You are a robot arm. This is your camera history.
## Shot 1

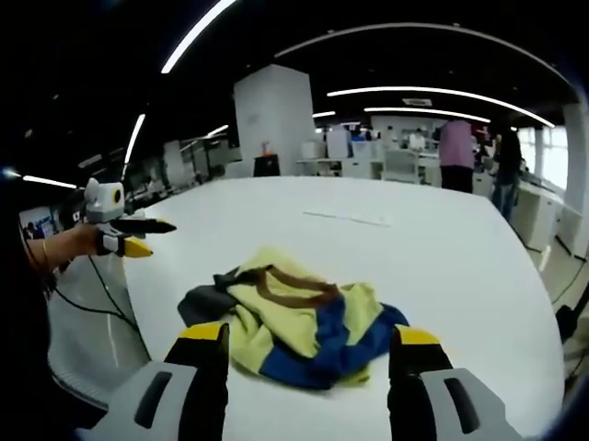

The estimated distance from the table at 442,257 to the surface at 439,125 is 6428 mm.
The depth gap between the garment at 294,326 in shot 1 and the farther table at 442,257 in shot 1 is 115 mm.
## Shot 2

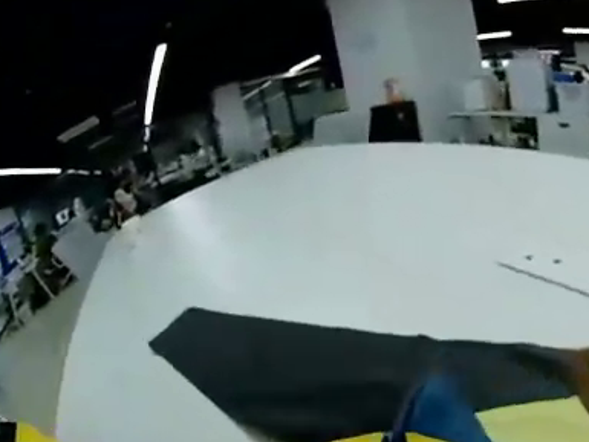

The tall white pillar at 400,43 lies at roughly 2417 mm from the camera.
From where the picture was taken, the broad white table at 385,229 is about 475 mm away.
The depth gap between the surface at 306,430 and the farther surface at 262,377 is 72 mm.
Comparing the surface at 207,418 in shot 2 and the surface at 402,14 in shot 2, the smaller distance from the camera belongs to the surface at 207,418 in shot 2.
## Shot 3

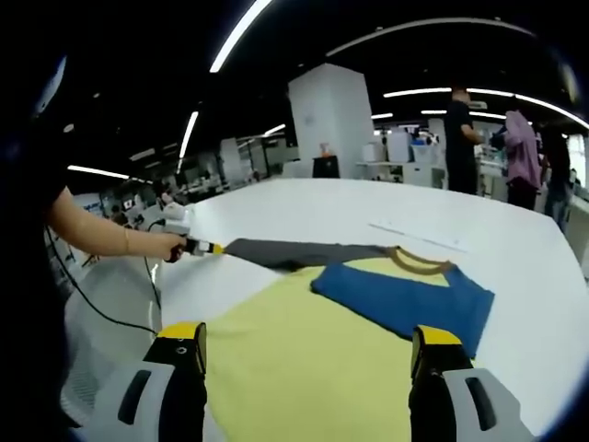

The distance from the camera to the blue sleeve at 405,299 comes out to 260 mm.
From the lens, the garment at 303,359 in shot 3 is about 207 mm away.
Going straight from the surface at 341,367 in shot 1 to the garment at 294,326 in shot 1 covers 81 mm.
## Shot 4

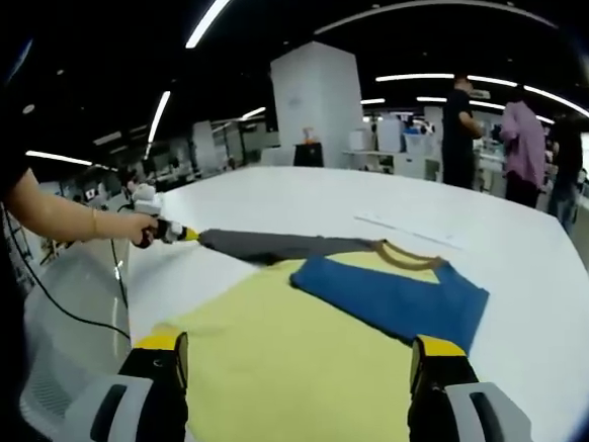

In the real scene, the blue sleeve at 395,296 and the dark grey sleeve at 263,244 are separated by 298 mm, point to point.
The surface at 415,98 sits 4565 mm from the camera.
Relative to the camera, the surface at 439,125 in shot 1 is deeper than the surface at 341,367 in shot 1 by 4028 mm.
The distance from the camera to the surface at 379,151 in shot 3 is 2379 mm.
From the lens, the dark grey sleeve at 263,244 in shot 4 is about 470 mm away.
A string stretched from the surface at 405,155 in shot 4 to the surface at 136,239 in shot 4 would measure 2450 mm.
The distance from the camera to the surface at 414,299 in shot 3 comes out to 254 mm.
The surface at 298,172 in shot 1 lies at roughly 3186 mm from the camera.
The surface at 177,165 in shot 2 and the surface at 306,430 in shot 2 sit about 5255 mm from each other.
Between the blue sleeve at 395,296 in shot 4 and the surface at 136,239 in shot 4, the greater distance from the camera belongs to the surface at 136,239 in shot 4.
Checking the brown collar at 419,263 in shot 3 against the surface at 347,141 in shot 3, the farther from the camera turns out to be the surface at 347,141 in shot 3.
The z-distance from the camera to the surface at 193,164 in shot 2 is 5035 mm.
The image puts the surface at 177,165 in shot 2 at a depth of 4962 mm.
